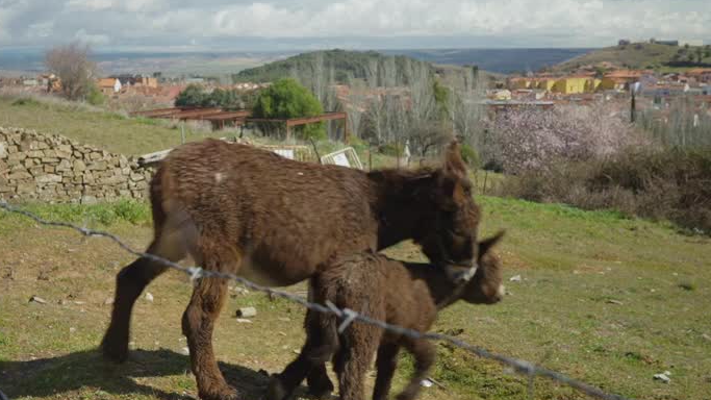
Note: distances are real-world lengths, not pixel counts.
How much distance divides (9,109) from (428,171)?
99.7 feet

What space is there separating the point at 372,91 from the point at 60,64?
80.5 ft

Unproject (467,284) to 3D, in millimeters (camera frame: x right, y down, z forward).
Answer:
(1136, 867, 8473)

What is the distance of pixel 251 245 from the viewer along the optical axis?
7.06 m

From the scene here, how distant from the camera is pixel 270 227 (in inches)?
277

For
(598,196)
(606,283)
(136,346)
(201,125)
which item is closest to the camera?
(136,346)

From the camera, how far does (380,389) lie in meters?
7.91

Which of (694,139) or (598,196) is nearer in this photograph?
(598,196)

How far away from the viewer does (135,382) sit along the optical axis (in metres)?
7.58

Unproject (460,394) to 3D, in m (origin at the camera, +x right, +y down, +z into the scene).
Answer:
(1.15, 2.15, 9.19)

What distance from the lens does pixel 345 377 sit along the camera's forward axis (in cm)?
694

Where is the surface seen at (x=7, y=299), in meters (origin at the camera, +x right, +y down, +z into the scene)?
(-4.47, 1.28, 10.11)

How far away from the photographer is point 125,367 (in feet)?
26.2

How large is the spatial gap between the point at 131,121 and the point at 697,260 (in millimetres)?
23025

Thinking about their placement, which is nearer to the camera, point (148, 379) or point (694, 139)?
point (148, 379)

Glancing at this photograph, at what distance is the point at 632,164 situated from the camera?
3015cm

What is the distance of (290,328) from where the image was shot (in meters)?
10.9

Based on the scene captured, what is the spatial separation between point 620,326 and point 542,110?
128ft

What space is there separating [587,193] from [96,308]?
22.4 meters

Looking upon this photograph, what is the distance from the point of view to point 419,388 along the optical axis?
26.1 feet

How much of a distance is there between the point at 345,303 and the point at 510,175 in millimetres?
30451

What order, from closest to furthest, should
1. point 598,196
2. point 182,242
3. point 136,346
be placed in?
point 182,242 → point 136,346 → point 598,196

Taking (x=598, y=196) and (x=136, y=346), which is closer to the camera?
(x=136, y=346)
